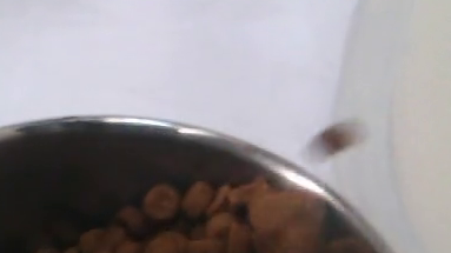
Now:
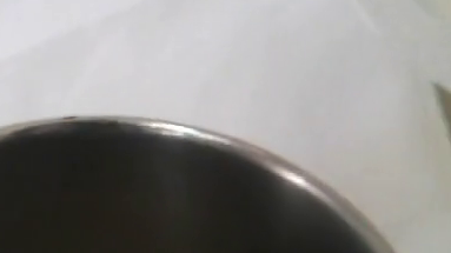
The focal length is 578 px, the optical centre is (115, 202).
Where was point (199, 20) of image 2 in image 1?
hidden
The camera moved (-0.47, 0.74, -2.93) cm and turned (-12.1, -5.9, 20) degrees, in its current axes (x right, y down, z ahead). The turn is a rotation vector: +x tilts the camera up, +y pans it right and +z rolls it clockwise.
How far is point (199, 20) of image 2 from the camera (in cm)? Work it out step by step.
In image 1: hidden, so can't triangulate
Depth by eye ≈ 31.0 cm
